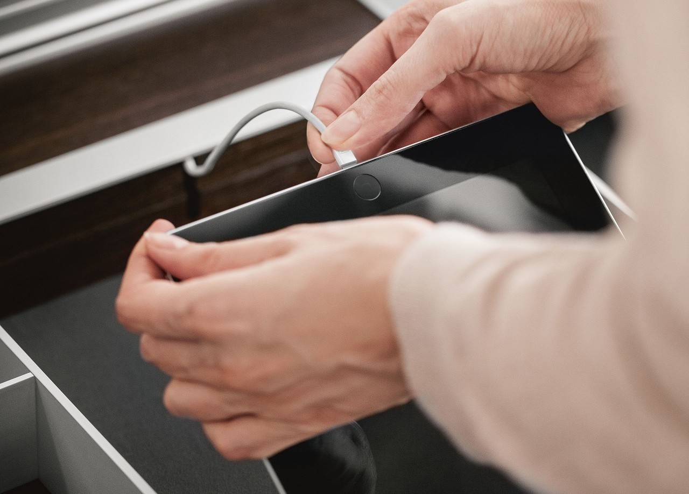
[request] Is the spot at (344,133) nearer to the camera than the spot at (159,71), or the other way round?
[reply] the spot at (344,133)
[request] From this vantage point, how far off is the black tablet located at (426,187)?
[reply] approximately 40.0 centimeters
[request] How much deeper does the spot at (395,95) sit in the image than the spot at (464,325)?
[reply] approximately 15.2 centimeters
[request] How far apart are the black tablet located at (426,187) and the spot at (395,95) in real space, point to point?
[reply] approximately 5.7 centimeters
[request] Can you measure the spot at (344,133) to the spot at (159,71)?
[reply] approximately 19.3 centimeters
